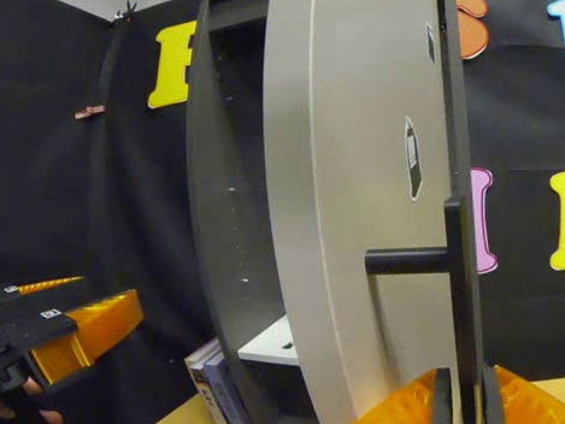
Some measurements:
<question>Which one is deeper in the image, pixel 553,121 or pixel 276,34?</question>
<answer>It would be pixel 553,121.</answer>
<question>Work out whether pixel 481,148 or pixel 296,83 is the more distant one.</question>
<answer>My answer is pixel 481,148.</answer>
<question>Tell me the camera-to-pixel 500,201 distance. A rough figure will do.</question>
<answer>Around 38 inches.</answer>
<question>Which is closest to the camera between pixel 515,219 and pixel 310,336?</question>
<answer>The nearer one is pixel 310,336.</answer>
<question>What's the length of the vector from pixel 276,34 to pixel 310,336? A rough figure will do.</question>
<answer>My estimate is 4 inches.</answer>
